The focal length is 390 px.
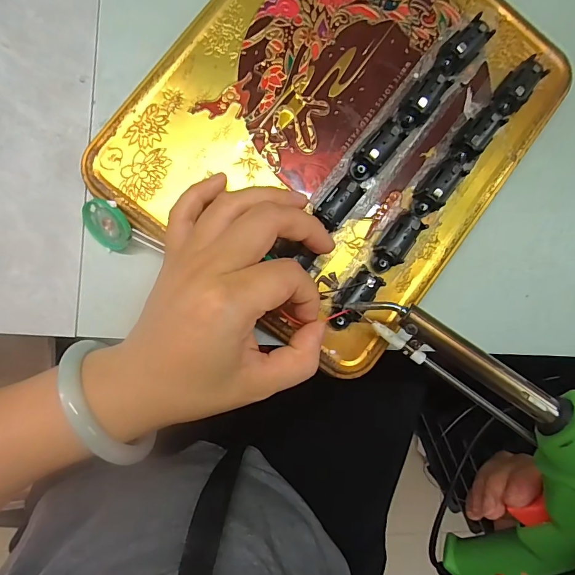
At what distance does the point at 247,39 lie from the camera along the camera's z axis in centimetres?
21.2

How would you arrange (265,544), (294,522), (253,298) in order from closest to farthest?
1. (253,298)
2. (265,544)
3. (294,522)

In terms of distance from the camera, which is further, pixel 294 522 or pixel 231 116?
pixel 294 522

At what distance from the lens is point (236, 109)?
210 millimetres

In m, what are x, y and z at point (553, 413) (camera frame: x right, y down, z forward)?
(0.119, 0.056, 0.173)

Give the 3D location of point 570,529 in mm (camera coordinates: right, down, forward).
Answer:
(137, 117, 187)

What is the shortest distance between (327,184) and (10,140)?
0.572ft

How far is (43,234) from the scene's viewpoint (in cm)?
21.2

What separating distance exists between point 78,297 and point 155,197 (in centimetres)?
7.0

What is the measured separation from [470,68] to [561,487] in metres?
0.228

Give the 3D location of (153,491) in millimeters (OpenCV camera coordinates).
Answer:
(-112, 170, 324)

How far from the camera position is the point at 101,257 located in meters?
0.215

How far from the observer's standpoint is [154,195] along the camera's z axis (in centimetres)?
20.7

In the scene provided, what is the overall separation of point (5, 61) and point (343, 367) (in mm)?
249

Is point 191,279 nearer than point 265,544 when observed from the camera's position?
Yes

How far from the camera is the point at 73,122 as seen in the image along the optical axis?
8.40 inches

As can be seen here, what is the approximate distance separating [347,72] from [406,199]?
0.079 metres

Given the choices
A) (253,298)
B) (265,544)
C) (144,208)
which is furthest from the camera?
(265,544)

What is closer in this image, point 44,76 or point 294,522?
point 44,76

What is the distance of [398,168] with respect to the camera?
0.221 metres

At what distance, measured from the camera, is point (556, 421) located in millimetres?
173

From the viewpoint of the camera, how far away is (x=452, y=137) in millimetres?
224

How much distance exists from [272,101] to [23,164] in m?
0.140
